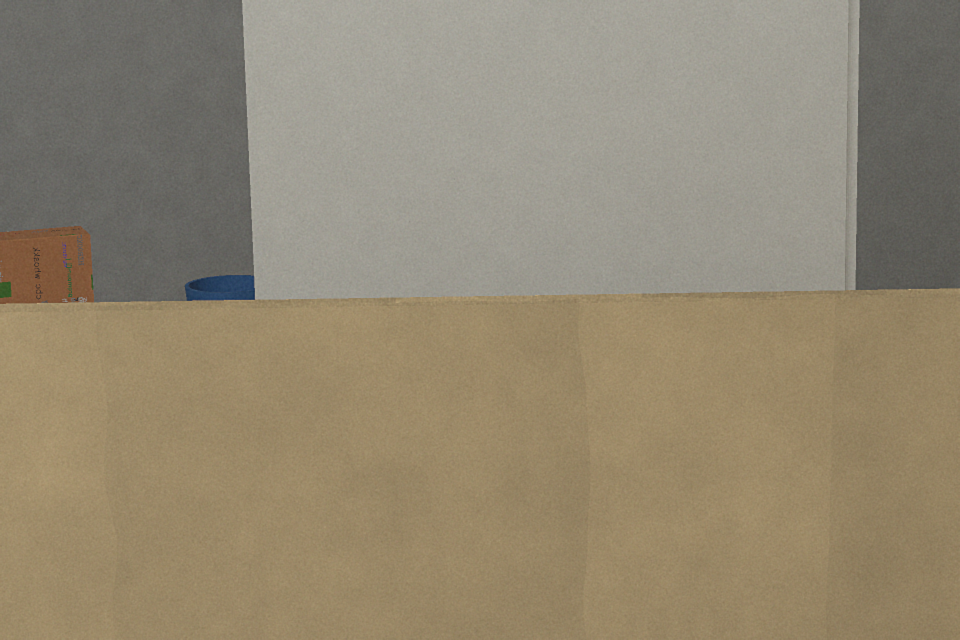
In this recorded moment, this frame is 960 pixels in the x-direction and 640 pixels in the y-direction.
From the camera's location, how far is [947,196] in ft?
16.789

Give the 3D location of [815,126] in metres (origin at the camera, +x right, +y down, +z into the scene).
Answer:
(0.219, -0.126, 1.511)

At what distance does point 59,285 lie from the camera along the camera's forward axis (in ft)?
5.662

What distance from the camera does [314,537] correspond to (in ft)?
3.773

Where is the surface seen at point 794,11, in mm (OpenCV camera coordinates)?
(203, -200, 1497)

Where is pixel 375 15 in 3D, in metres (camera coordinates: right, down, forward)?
(-0.070, -0.203, 1.540)

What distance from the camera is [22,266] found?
1.714 metres

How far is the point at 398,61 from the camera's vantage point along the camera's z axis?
1545mm

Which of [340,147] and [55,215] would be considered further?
[55,215]

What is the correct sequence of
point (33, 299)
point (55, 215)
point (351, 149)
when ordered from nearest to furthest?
point (351, 149) < point (33, 299) < point (55, 215)

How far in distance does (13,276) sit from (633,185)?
483 mm

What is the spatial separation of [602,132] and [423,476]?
1.490 ft

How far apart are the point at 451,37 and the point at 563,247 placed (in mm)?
159

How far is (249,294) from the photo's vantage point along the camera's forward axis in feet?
5.847

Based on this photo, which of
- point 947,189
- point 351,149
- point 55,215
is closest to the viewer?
point 351,149

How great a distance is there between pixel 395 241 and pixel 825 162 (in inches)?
11.55

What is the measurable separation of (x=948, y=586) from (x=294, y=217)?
0.597 metres

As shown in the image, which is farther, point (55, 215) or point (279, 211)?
point (55, 215)

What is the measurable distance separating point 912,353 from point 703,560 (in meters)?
0.145

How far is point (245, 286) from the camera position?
1841 mm

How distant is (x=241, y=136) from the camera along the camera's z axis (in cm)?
454.7

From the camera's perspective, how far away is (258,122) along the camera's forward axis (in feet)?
5.146

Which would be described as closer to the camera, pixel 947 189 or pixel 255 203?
pixel 255 203
